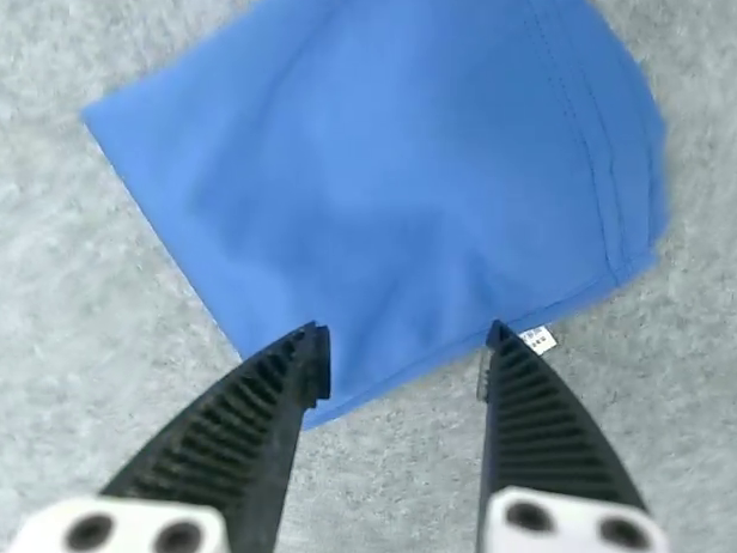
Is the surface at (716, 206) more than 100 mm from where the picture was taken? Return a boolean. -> True
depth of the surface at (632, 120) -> 175 mm.
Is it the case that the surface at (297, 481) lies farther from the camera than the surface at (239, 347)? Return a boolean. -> True
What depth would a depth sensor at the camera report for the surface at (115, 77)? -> 199 mm.
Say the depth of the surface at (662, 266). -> 222 mm.
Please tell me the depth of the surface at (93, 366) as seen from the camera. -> 232 mm.
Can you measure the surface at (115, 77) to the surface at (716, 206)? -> 235 mm.
